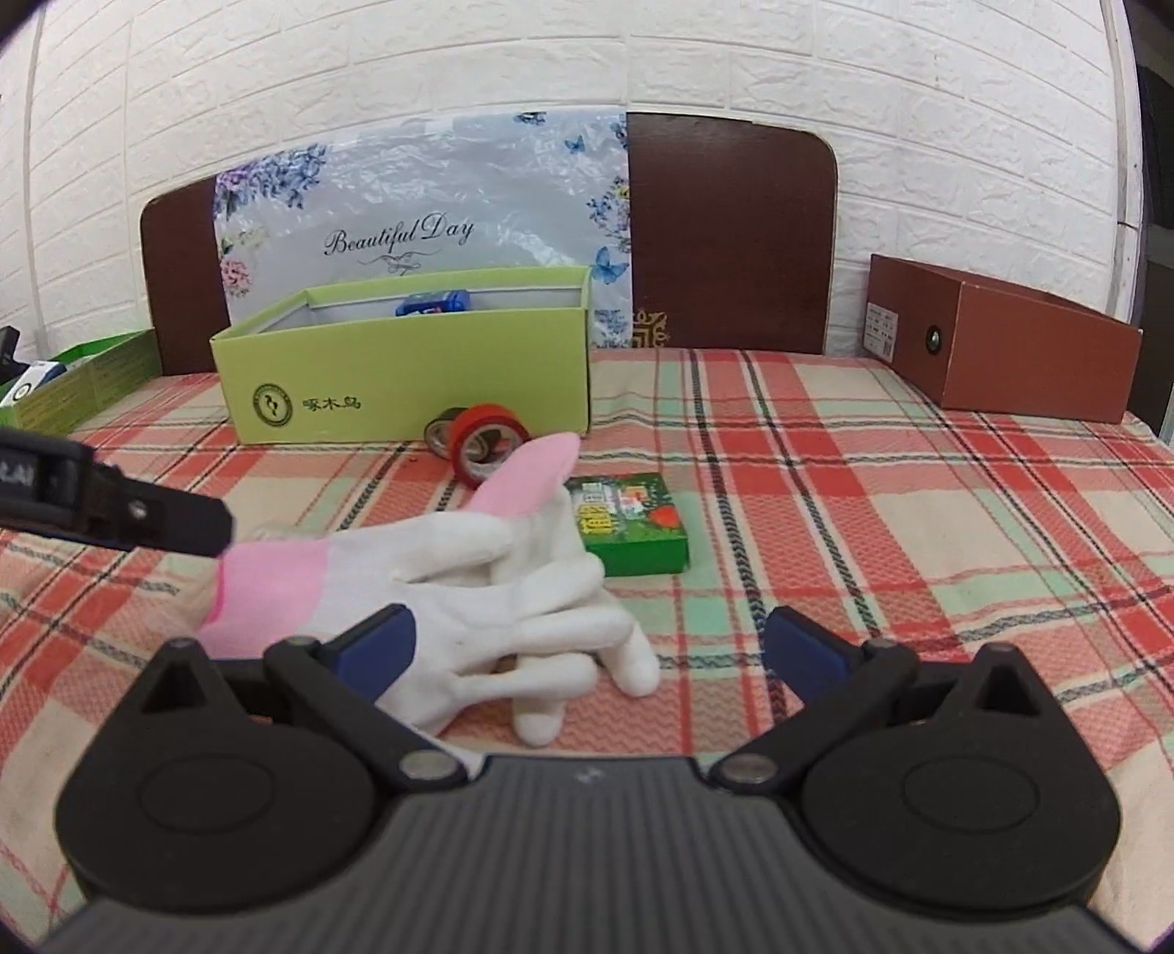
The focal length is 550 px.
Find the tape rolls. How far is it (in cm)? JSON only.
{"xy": [480, 439], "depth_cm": 29.9}
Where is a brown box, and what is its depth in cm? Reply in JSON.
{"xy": [1005, 345], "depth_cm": 35.2}
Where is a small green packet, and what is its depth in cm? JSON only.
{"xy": [635, 520], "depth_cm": 24.8}
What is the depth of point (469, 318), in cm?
31.6
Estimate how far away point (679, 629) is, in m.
0.21
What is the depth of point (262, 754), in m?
0.05
